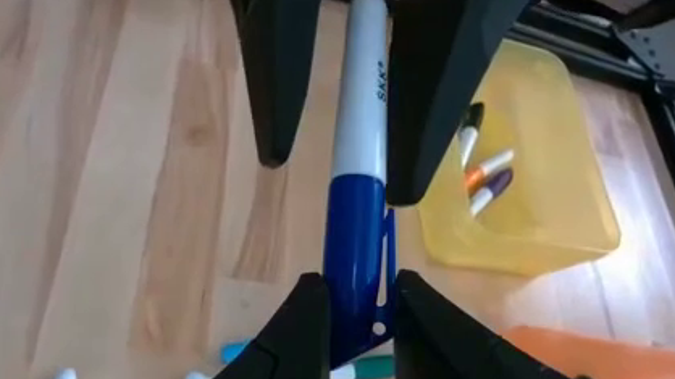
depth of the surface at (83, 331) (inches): 11
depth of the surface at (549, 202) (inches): 17
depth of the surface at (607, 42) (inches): 24
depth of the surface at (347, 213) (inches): 4
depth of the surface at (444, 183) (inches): 14
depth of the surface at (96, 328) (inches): 11
